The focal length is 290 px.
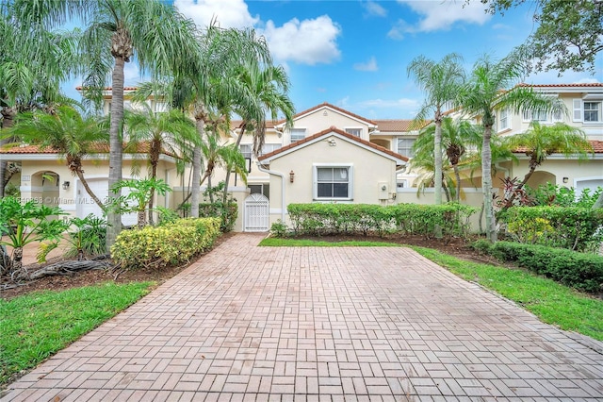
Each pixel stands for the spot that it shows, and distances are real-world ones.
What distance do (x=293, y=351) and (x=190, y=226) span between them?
584 cm

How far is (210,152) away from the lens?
41.1 feet

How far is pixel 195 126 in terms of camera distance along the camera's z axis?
10.8 metres

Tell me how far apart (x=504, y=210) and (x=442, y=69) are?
5829 millimetres

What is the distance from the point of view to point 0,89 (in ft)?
39.0

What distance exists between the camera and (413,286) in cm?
597

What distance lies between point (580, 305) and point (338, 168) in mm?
10019

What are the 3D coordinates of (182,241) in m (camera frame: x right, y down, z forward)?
(-3.05, 1.03, 7.48)

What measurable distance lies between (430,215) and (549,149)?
6.07 metres

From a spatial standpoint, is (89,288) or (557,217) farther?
(557,217)

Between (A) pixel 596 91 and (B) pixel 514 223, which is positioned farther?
(A) pixel 596 91

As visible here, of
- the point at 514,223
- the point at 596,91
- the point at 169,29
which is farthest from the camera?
the point at 596,91

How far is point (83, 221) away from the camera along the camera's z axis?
23.7 feet

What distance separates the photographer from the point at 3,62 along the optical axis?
10414mm

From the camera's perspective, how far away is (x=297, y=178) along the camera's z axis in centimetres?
1394

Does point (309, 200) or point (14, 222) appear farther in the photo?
point (309, 200)

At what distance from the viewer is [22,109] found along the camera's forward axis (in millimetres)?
14141

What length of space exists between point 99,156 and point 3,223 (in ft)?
21.3

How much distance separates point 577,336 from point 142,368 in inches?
210

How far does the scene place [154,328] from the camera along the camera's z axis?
4.02 m

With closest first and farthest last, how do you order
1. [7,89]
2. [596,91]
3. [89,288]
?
[89,288] < [7,89] < [596,91]

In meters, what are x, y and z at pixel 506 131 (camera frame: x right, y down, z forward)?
(13.47, -4.55, 19.19)

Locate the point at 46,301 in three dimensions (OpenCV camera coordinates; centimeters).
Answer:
(-437, 172, 501)
